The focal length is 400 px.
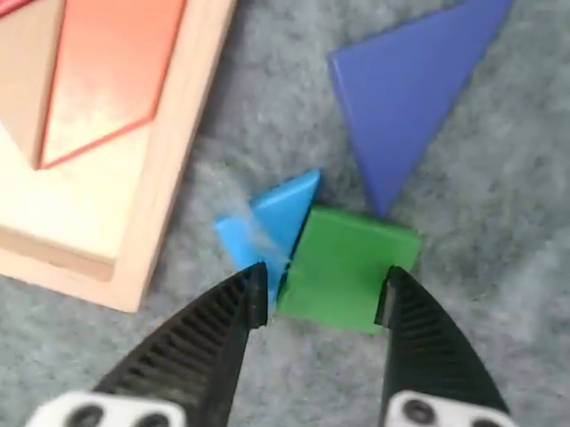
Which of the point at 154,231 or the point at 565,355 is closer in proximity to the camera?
the point at 154,231

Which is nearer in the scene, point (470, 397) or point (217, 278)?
point (470, 397)

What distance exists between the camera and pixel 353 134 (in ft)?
0.35

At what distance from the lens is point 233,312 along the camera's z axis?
0.10 m

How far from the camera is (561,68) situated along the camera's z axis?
10.7 cm

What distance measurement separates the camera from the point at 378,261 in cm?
12.0

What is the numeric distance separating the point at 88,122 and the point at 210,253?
2.05 inches

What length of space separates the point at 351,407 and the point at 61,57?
14.9cm

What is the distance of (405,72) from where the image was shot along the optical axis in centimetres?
10.1

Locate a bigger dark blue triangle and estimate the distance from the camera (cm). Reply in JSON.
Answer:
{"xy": [401, 99], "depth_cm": 10.3}

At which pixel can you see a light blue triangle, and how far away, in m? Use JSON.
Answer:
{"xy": [268, 223], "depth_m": 0.116}

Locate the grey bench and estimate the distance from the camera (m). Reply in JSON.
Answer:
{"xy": [499, 268], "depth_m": 0.130}

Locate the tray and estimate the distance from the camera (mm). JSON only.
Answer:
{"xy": [170, 187], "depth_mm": 112}

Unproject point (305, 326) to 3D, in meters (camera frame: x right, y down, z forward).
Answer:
(0.009, 0.041, 0.140)

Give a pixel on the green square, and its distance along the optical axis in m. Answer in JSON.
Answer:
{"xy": [352, 268], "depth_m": 0.121}

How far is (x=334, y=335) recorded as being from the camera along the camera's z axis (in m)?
0.14

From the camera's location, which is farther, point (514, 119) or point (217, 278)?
point (217, 278)

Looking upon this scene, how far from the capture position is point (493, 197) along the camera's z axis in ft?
0.40

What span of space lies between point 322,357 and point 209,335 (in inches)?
2.63

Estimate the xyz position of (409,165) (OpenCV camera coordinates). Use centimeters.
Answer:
(3.5, -1.2, 11.0)

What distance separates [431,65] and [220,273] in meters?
0.09

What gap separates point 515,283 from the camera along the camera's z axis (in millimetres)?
132
